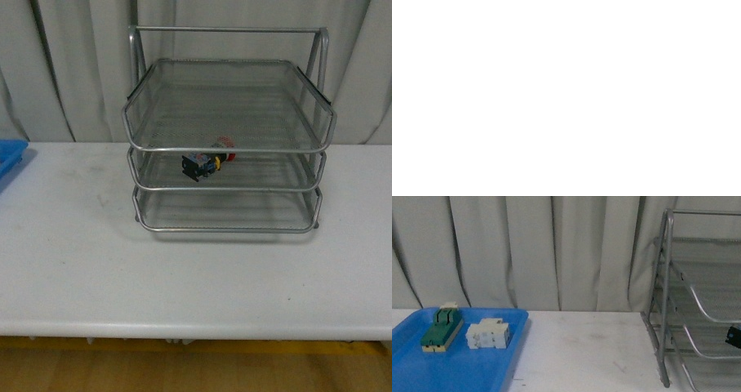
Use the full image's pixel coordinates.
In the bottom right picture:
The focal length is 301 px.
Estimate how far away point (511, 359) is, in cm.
53.6
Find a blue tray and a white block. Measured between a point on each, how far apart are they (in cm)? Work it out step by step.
Blue tray: pixel (428, 367), depth ≈ 54.7 cm
White block: pixel (488, 334), depth ≈ 59.2 cm
Gap in the image plane ≈ 11.4 cm
Depth gap = 59.2 − 54.7 = 4.5 cm
Straight-line distance = √(gap in the image plane² + depth gap²) = √(11.4² + 4.5²) = 12.3 cm
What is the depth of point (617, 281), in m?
0.700
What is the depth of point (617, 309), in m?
0.749
